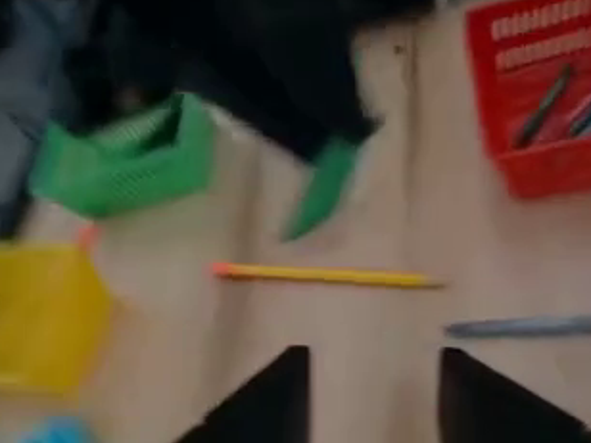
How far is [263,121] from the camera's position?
0.656ft

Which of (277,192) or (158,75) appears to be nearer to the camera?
(158,75)

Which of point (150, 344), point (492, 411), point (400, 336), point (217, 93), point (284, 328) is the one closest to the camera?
point (492, 411)

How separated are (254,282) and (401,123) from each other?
0.174 metres

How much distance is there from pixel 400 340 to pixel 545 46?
24.9cm

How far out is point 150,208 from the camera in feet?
1.845

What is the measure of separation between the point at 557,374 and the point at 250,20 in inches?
10.07

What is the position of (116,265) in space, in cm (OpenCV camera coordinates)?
(-15.1, 3.8, 53.2)

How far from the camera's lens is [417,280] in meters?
0.397

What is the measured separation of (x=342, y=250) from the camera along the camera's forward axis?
1.455ft

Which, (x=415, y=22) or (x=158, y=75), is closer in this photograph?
(x=158, y=75)

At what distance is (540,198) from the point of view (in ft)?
1.322

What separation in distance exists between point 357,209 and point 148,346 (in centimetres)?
18.5

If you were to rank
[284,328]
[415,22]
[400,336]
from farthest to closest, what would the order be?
[415,22] → [284,328] → [400,336]

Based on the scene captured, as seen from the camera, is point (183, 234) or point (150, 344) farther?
point (183, 234)

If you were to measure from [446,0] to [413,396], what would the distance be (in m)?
0.376

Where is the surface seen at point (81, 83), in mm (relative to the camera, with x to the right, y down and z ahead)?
(-76, -49, 232)

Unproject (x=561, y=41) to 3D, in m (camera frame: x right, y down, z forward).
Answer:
(0.195, -0.132, 0.457)

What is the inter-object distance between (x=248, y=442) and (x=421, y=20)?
0.561 meters

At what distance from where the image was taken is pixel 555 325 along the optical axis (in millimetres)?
344

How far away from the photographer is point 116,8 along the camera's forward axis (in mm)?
205

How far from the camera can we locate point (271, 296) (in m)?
0.444

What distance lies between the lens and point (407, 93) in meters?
0.522
